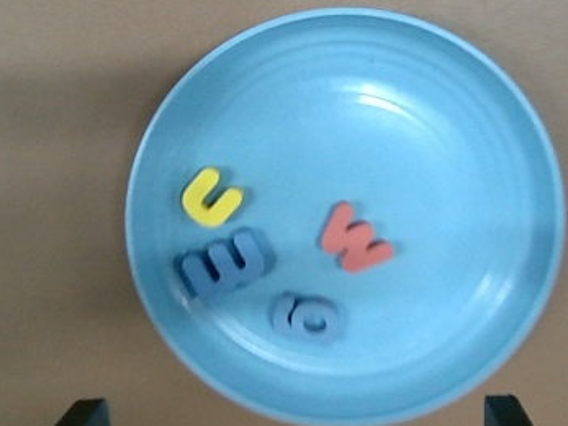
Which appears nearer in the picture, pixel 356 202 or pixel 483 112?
pixel 483 112

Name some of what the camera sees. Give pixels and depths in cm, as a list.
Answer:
- blue plate (468, 123): 28.2 cm

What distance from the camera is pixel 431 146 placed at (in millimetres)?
289

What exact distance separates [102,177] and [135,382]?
0.109 metres

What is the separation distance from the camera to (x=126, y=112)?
0.989 feet

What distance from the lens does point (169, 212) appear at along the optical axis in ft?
0.981

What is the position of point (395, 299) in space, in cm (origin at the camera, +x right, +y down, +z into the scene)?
(5.5, 4.2, 31.0)

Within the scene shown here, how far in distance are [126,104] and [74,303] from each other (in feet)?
0.346

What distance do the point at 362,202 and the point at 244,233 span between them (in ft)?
0.188

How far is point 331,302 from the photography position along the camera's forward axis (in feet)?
1.027

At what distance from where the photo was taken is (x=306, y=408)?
12.46 inches

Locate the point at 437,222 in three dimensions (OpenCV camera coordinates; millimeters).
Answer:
(74, 4, 298)

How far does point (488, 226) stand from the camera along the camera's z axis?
0.295 metres

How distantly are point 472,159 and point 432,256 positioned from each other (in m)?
0.051

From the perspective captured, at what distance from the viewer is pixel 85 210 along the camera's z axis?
0.316 m

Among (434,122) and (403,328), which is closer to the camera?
(434,122)

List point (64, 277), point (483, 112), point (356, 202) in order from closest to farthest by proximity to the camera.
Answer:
point (483, 112), point (356, 202), point (64, 277)

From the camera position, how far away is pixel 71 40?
0.964 ft
